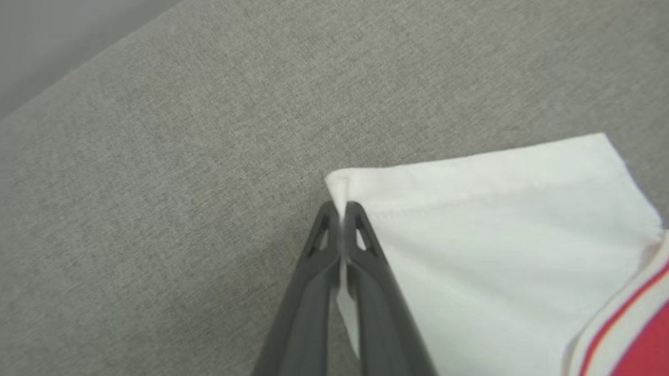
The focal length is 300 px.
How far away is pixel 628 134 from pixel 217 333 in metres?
0.20

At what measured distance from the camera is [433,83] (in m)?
0.14

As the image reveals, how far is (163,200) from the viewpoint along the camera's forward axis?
0.14 metres

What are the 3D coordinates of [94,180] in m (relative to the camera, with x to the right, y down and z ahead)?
(-0.109, -0.004, 0.139)

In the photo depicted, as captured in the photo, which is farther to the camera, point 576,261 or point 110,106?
point 110,106

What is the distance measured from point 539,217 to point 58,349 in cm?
21.0

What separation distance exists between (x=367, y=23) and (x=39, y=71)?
519 millimetres

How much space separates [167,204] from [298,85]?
0.08m

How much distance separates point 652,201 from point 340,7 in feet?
0.57

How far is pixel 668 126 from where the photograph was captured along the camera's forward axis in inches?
5.10

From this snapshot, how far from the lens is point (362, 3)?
5.87 inches

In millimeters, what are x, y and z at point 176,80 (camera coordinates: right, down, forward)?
(-76, -52, 147)

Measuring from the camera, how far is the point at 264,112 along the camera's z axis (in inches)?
5.50

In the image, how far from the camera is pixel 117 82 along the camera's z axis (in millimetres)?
150

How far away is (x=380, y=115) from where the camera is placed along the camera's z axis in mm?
136

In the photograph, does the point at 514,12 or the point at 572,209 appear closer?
the point at 572,209

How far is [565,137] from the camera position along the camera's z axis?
0.13 meters

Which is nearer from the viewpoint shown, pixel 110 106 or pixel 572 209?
pixel 572 209

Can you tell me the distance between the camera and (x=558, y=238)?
119 millimetres

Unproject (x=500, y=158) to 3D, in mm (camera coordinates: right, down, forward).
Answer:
(74, -13, 129)
